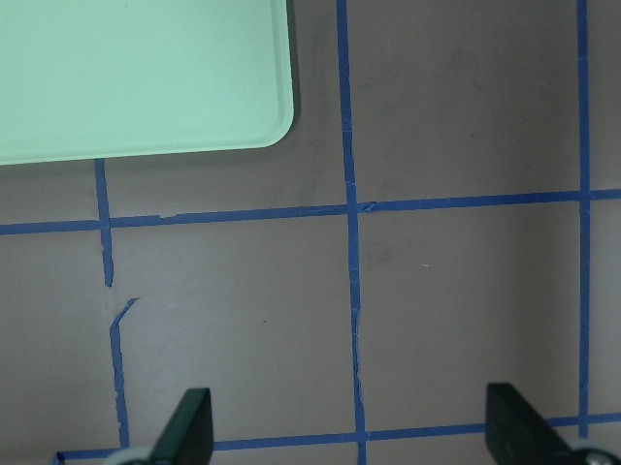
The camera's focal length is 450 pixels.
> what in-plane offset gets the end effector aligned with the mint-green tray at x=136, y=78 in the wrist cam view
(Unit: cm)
18.2 centimeters left and 17.7 centimeters up.
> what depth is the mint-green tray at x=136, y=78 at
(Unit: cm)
42.8 centimeters.
